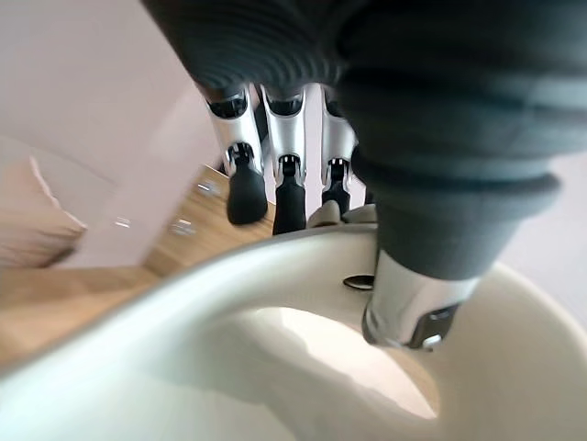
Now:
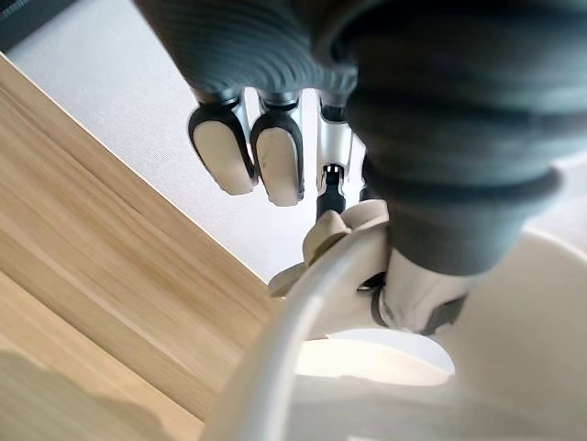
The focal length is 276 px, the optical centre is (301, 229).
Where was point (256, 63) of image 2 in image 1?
on the gripper
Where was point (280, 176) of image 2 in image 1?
moved
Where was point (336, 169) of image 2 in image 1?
moved
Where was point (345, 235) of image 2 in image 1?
on the gripper
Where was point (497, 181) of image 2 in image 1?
on the gripper
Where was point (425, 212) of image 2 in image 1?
on the gripper
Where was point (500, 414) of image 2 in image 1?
out of view
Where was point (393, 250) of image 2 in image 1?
on the gripper
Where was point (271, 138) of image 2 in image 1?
moved
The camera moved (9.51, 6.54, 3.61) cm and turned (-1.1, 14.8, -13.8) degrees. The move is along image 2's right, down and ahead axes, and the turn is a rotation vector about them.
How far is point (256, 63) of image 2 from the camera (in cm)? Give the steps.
Match in image 1: it moves with the camera, so can't triangulate
Estimated depth ≈ 6.9 cm
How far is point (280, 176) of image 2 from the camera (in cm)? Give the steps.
Match in image 1: it moved, so can't triangulate
Estimated depth ≈ 10.3 cm
